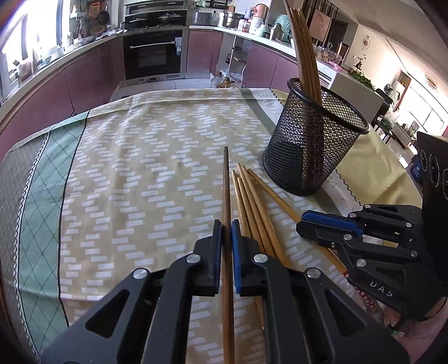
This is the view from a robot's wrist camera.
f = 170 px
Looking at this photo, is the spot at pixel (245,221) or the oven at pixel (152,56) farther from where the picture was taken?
The oven at pixel (152,56)
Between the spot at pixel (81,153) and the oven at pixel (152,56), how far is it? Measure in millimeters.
2272 mm
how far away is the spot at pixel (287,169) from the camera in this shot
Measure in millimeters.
165 mm
